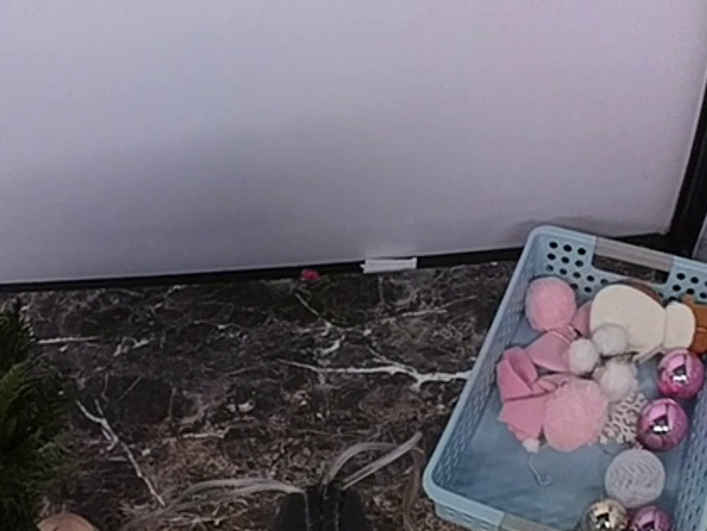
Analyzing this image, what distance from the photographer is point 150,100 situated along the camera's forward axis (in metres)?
0.54

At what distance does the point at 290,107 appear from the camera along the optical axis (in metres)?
0.55

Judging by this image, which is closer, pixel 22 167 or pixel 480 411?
pixel 480 411

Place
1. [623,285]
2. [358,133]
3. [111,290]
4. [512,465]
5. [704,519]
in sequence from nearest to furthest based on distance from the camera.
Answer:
[704,519] → [512,465] → [623,285] → [358,133] → [111,290]

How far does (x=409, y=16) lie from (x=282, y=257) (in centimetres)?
32.8

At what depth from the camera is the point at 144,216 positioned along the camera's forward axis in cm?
65.2

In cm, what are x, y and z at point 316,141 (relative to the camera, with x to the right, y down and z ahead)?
(-3.8, -12.5, 58.0)

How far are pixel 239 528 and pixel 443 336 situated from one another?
27.1cm

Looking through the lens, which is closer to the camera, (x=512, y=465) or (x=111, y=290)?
(x=512, y=465)

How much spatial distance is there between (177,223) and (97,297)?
14.7cm

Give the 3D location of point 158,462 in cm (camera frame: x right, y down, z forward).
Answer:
(-18.4, 19.1, 51.5)

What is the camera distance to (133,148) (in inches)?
22.97

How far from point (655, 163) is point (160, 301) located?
0.60 m

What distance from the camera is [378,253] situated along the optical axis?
68.9 centimetres

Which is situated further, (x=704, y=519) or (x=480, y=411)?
(x=480, y=411)

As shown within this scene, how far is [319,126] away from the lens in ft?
1.85

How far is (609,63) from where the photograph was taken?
0.51 metres

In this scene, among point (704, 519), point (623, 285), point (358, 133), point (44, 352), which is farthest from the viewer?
point (44, 352)

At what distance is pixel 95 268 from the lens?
0.72m

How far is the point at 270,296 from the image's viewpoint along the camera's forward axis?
2.139 ft

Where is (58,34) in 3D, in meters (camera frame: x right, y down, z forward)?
(-0.289, -0.223, 0.487)

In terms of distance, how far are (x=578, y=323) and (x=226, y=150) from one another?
40.0cm

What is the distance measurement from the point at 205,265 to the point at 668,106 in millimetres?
570
